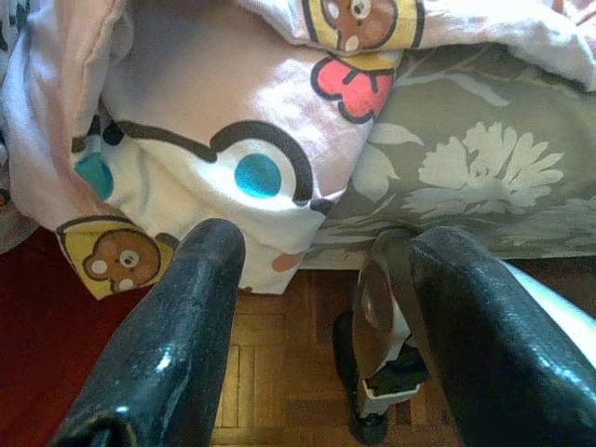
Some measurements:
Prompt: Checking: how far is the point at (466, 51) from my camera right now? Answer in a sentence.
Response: The point at (466, 51) has a depth from the camera of 0.247 metres.

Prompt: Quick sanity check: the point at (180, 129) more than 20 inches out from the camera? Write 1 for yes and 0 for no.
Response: 0

